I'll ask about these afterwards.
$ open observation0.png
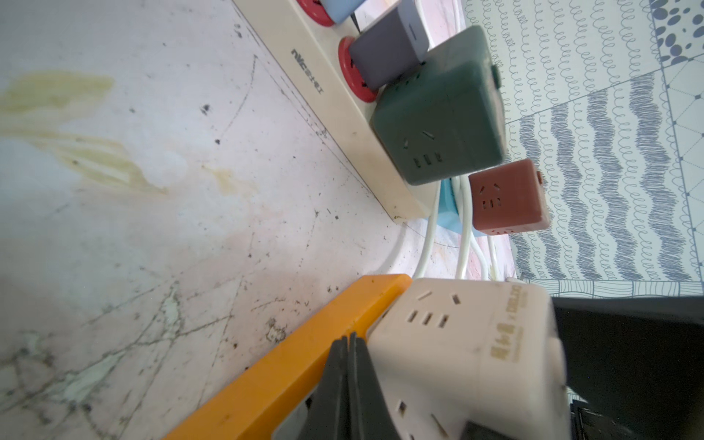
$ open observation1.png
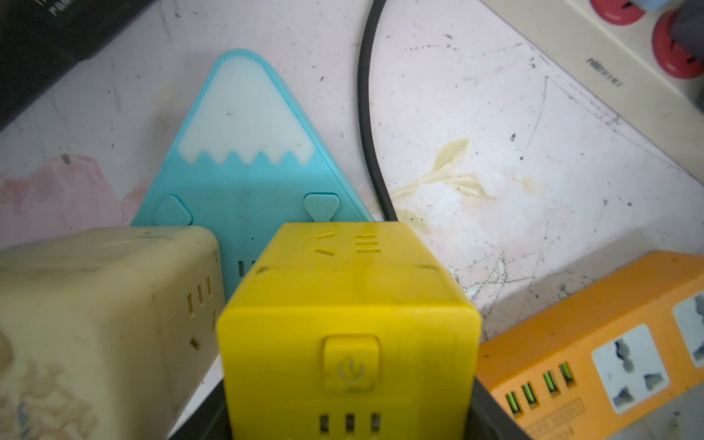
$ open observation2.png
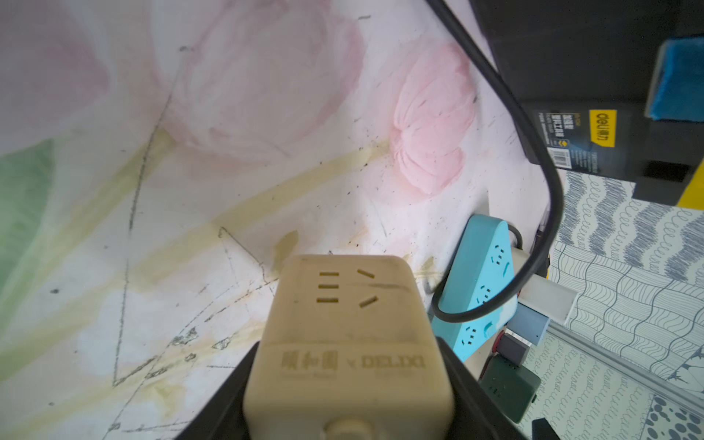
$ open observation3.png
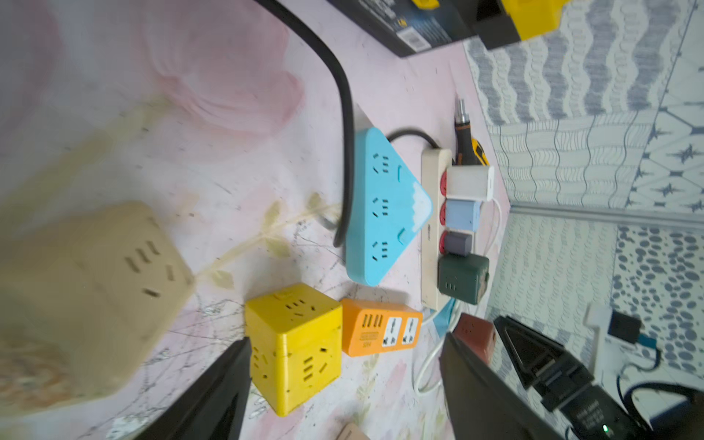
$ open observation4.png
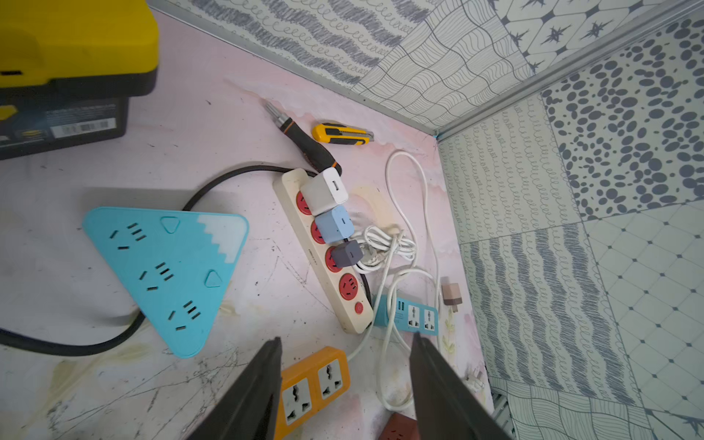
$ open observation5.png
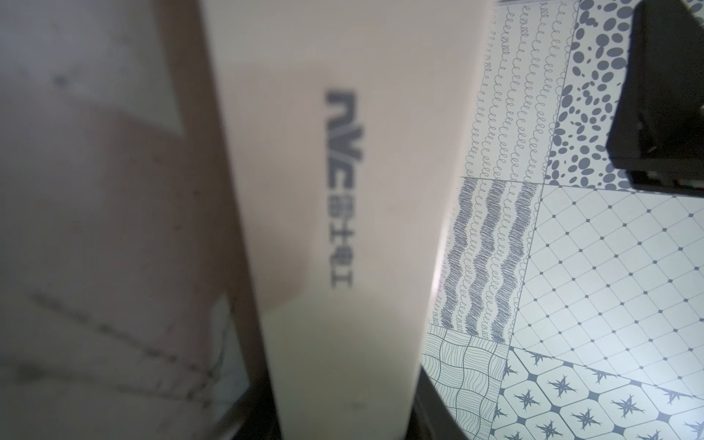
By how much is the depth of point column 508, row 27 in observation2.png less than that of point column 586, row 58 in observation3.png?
0.243 meters

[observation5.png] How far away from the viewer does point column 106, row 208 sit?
Approx. 0.034 meters

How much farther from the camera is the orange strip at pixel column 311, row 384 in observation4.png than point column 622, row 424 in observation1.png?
0.176 meters

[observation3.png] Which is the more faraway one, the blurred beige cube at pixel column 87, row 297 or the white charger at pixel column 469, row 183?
The white charger

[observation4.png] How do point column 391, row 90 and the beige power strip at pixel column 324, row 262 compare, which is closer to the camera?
The beige power strip at pixel column 324, row 262

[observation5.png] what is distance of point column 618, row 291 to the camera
Approx. 0.496 meters

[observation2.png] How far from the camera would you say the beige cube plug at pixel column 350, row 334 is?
Approx. 0.074 meters

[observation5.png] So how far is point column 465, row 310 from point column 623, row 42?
Approx. 0.578 meters

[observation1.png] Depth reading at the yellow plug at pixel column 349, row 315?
Approx. 0.051 meters

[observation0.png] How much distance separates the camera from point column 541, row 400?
Approx. 0.063 meters

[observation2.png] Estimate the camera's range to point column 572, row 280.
Approx. 0.668 meters

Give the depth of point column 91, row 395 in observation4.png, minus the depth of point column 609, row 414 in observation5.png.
-0.325 meters

